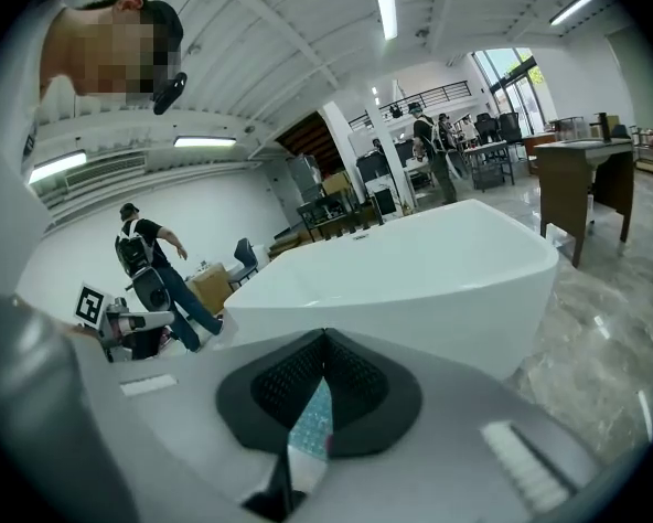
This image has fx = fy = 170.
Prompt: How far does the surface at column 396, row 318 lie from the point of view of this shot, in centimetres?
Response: 47.3 centimetres.

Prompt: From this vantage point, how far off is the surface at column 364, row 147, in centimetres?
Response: 408.1 centimetres.

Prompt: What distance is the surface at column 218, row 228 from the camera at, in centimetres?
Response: 352.2 centimetres.

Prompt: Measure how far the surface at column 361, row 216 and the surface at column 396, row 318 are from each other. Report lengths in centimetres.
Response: 322.4 centimetres.

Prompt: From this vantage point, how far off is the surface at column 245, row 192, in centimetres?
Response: 425.6 centimetres.

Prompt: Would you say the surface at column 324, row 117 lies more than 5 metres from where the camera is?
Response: No.

